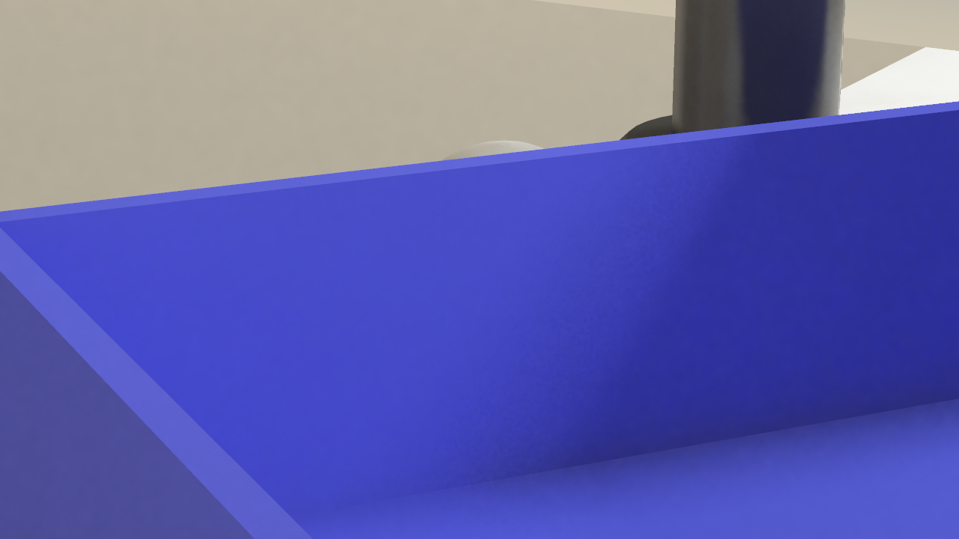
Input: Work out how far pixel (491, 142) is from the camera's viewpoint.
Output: 23.9 in
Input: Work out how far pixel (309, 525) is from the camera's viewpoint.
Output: 20.1 in
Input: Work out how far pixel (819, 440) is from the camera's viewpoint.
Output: 22.0 in
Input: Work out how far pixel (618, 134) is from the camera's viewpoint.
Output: 177.2 in
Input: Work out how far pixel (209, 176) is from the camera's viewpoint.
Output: 165.4 in
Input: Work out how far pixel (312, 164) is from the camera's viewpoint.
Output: 168.6 in
